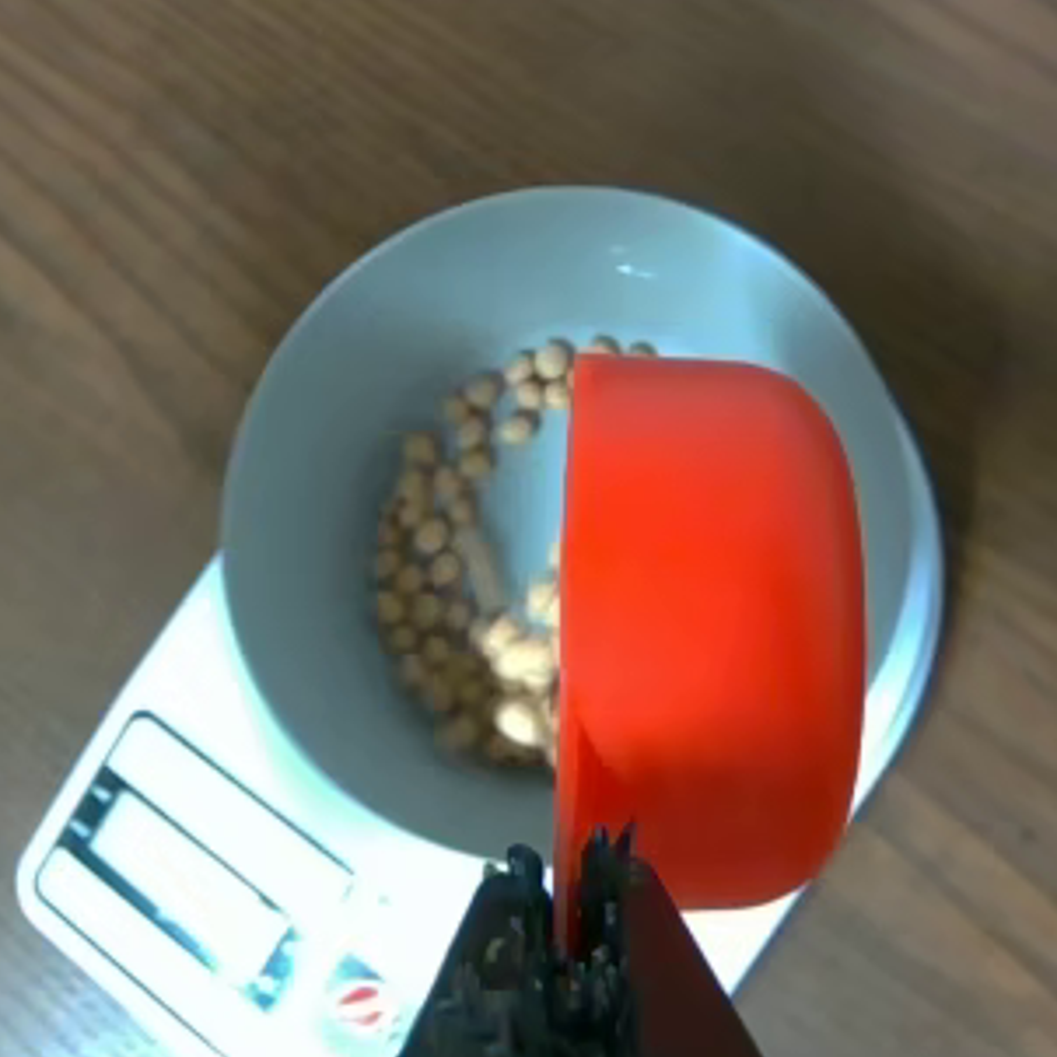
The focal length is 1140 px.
Q1. What's the real length of the red plastic scoop at 712,554, longest dimension? No need to be exact.
A1. 6 cm

Q2. Planning a pinch grasp on the red plastic scoop at 712,554: how wide is it? No need to be exact.
A2. 3 cm

Q3. camera to the bowl at 533,264 distance pls
No need to be exact.
A3. 22 cm

Q4. Please tell me the depth of the red plastic scoop at 712,554 as seen from the camera. No need to be exact.
A4. 11 cm

Q5. How distant is the bowl at 533,264 from the red plastic scoop at 712,554? No need to be exact.
A5. 13 cm

